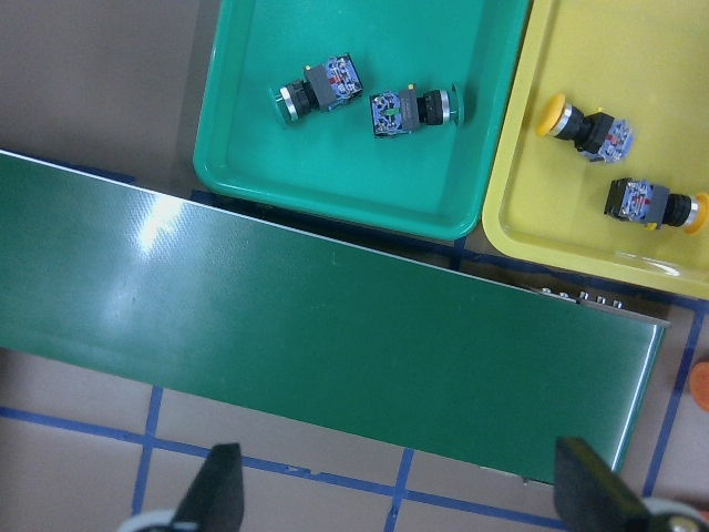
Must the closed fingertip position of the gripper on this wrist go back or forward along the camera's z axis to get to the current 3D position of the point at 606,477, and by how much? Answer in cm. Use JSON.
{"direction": "back", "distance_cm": 4.0}

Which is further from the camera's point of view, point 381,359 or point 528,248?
point 528,248

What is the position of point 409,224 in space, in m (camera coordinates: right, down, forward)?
(0.046, -0.036, 0.449)

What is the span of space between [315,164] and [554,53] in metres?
0.235

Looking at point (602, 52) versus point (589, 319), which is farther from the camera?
point (602, 52)

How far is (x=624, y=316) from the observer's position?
413mm

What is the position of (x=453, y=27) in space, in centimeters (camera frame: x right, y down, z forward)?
(8.6, -21.1, 45.5)

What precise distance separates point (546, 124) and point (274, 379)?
0.312 metres

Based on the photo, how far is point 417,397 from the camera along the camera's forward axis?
417 mm

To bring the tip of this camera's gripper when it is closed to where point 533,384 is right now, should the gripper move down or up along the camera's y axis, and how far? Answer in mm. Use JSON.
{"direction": "down", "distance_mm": 38}

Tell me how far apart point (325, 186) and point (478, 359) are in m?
0.202

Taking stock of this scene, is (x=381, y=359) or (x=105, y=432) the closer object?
(x=381, y=359)

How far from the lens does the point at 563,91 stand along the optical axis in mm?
462

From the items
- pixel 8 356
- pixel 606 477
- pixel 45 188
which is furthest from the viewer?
pixel 8 356

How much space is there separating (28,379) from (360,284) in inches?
13.24

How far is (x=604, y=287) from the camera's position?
0.482 meters

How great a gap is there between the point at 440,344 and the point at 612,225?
20.6 centimetres

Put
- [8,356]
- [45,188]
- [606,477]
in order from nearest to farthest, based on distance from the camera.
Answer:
1. [606,477]
2. [45,188]
3. [8,356]

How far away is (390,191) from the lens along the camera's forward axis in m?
0.470

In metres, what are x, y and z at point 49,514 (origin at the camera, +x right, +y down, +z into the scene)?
(-0.301, 0.244, 0.501)

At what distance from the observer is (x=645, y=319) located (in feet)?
1.360

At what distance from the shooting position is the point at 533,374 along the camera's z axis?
1.367ft

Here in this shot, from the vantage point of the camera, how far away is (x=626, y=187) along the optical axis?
44.5cm

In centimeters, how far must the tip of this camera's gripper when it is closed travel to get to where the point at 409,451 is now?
35.8

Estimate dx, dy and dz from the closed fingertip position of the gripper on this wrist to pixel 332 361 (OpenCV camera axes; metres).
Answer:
(-0.031, 0.019, 0.254)

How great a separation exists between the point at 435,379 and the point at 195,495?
31.8cm

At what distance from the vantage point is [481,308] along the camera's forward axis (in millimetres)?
411
